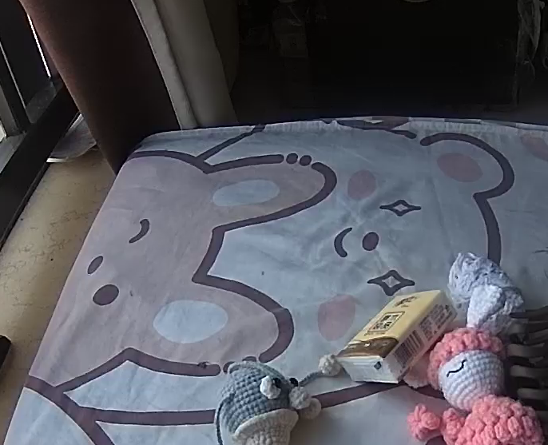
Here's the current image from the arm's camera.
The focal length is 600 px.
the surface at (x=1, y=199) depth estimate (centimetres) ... 61
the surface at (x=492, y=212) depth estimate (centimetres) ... 54
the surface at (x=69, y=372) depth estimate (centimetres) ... 47
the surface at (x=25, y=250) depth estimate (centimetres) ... 70
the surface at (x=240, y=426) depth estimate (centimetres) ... 36
